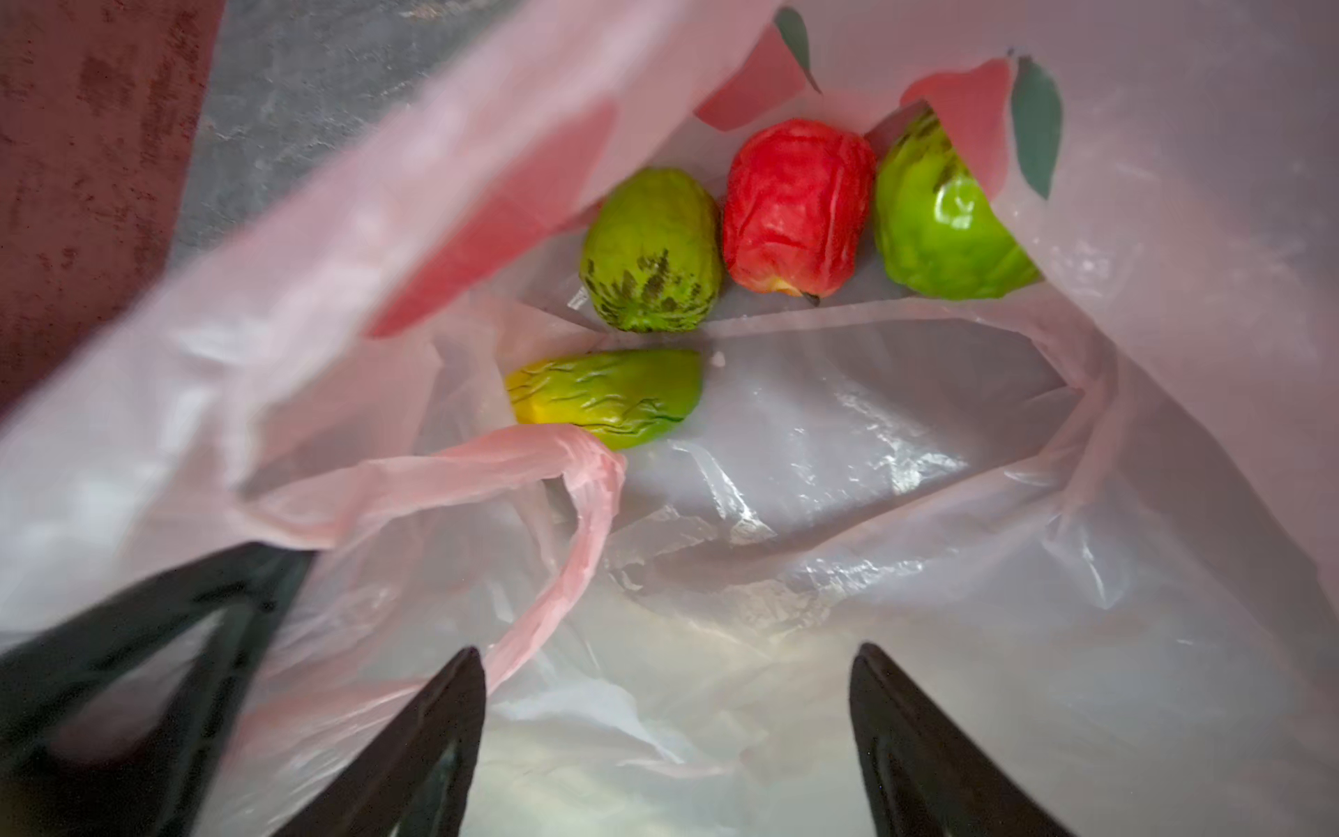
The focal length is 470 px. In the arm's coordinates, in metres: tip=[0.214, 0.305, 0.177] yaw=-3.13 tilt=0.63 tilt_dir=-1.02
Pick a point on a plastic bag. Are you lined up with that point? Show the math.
Plastic bag: at (869, 471)
Where the gripper would land if lowered vertically: (766, 528)
Offset right in the picture ≈ 0.050 m
Offset up in the picture ≈ 0.028 m
Picture right, in the arm's axes = (cos(yaw), sin(yaw)) = (cos(-3.13), sin(-3.13)) = (-1.000, -0.012)
Picture up, in the arm's axes = (-sin(yaw), cos(yaw)) = (0.012, -1.000)
Move = offset right * picture right + offset up * picture up = 0.050 * (-1.000, -0.012) + 0.028 * (0.012, -1.000) = (-0.050, -0.029) m
Target = tip + move = (0.214, 0.305) + (-0.050, -0.029) = (0.164, 0.276) m
Length of the move = sqrt((-0.050)^2 + (-0.029)^2) = 0.058 m
Lined up (within 0.02 m)? 0.058 >= 0.02, so no
